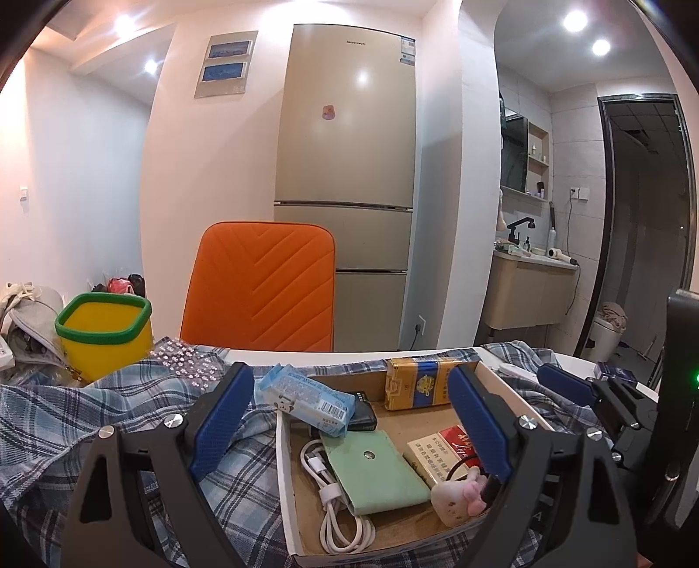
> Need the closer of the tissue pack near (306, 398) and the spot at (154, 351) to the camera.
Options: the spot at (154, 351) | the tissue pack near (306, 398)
the tissue pack near (306, 398)
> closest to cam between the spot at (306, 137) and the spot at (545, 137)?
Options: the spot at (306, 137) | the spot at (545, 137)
the spot at (306, 137)
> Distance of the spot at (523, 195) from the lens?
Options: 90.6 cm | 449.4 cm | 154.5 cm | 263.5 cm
154.5 cm
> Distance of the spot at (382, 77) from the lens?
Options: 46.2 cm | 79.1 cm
79.1 cm
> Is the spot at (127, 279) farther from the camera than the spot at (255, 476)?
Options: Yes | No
Yes
